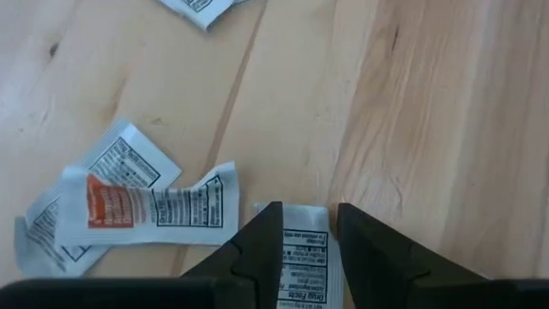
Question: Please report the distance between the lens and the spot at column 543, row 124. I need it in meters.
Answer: Approx. 0.114 m

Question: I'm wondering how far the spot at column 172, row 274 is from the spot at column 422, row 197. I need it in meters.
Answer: Approx. 0.093 m

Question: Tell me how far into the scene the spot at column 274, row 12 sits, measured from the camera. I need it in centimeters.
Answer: Approx. 12.5 cm

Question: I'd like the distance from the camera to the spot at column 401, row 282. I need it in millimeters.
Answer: Approx. 60 mm

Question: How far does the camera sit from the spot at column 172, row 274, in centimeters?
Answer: Approx. 10.8 cm

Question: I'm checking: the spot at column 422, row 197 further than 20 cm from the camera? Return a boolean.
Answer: False

